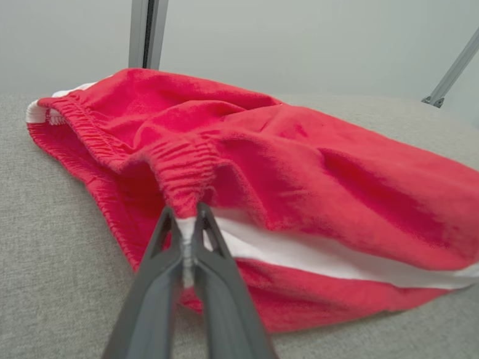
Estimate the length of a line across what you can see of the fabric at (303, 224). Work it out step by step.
True size ~ 30.5 cm
Edge pixels: (27, 123), (468, 285)
Size in pixels = sqrt((468 - 27)**2 + (285 - 123)**2) = 470 px
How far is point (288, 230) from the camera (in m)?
0.135
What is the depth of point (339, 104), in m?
0.417
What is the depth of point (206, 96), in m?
0.257
